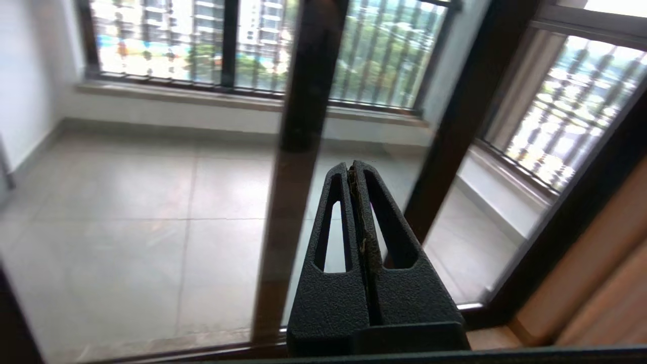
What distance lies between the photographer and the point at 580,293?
1.084 m

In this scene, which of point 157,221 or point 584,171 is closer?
point 584,171

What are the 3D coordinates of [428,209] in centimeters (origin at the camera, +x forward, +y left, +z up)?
(74.4, -23.8, -6.0)

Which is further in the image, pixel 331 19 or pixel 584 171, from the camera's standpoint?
pixel 584 171

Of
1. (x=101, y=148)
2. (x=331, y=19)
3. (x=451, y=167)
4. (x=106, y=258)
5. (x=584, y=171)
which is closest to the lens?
(x=331, y=19)

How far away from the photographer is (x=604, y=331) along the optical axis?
3.351ft

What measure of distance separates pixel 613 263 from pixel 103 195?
206.9cm

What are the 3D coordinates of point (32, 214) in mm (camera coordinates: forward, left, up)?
(1385, 1257, -138)

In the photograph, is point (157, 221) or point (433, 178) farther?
point (157, 221)

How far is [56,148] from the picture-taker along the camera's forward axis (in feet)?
5.864

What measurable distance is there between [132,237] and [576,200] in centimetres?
169.2

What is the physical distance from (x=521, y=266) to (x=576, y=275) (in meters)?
0.160

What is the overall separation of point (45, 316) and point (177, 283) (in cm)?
41.1

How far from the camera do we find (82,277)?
1203mm

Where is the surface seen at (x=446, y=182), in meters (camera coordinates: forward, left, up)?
(0.711, -0.265, 0.000)

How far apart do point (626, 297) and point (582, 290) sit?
11.9cm

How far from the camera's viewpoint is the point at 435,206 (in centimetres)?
74.5

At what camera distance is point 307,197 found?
0.667m

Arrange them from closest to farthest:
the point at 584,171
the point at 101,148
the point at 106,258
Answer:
the point at 584,171
the point at 106,258
the point at 101,148

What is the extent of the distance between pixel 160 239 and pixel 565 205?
1583 millimetres

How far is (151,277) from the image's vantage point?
51.07 inches

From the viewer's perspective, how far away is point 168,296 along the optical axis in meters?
1.252

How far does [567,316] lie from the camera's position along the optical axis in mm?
1133
